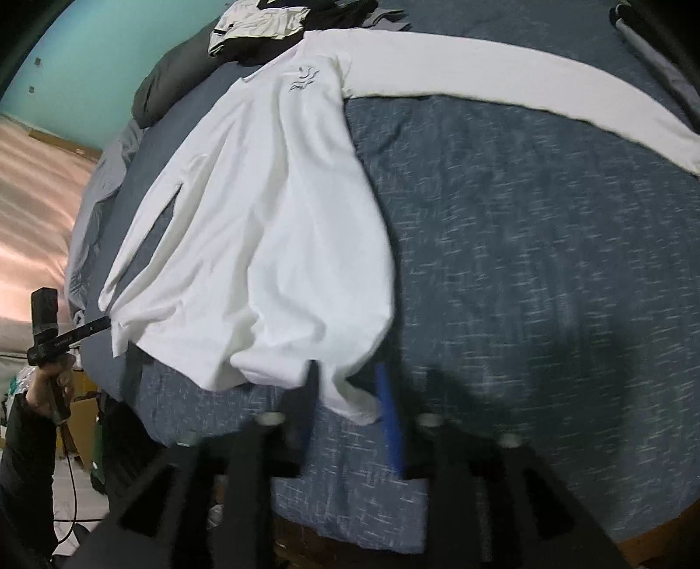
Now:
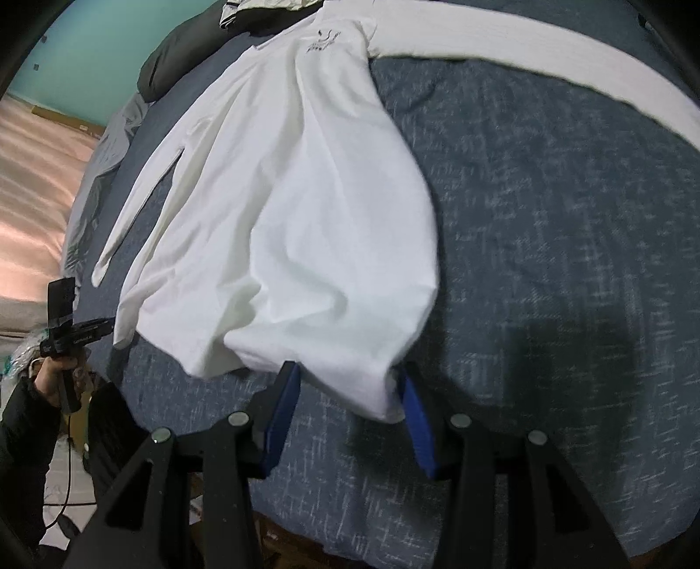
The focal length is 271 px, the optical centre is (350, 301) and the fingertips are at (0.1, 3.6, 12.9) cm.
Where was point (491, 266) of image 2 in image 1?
[437, 295]
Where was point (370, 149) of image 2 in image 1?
[342, 196]
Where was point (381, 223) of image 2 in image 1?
[352, 264]
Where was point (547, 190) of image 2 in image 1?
[489, 225]
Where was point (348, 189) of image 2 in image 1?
[326, 235]
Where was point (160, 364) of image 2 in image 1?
[172, 383]
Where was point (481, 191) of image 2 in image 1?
[432, 230]
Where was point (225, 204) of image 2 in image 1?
[223, 242]
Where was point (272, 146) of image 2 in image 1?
[262, 188]
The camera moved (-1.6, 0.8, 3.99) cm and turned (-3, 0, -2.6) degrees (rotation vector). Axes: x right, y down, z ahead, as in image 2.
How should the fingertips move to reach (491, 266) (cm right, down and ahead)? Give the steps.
In image 1: (437, 295)
Lens distortion: too large to triangulate
Depth by eye ~ 11.9 cm
Right of the camera ~ 6.9 cm
Down from the camera ~ -1.7 cm
Offset = (right, down, depth) - fingertips = (6.9, -1.7, 11.9) - (0.1, 3.6, 12.9) = (6.8, -5.3, -1.0) cm
Between the fingers? no
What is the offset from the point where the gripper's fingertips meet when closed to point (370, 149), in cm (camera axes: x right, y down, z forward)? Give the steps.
In image 1: (342, 196)
Lens distortion: too large to triangulate
Depth by eye ~ 15.9 cm
Right of the camera ~ 1.3 cm
Down from the camera ~ -10.1 cm
Offset = (right, down, depth) - fingertips = (1.3, -10.1, 15.9) - (0.1, 3.6, 12.9) = (1.2, -13.7, 3.0) cm
Between the fingers? no
